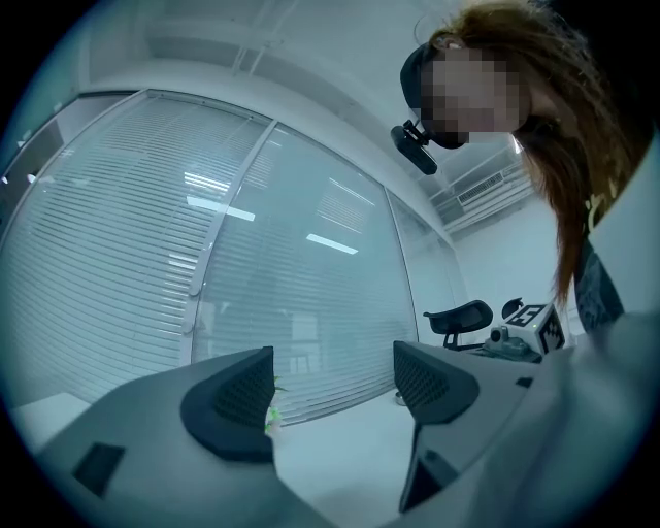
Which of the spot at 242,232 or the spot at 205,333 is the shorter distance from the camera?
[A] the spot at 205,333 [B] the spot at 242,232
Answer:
A
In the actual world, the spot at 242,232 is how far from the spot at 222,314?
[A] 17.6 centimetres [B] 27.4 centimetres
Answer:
B
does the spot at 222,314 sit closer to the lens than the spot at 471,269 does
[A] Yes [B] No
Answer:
A
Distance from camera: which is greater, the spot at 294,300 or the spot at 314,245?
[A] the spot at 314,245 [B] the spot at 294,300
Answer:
A
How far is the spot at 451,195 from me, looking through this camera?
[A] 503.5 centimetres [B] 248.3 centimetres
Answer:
B
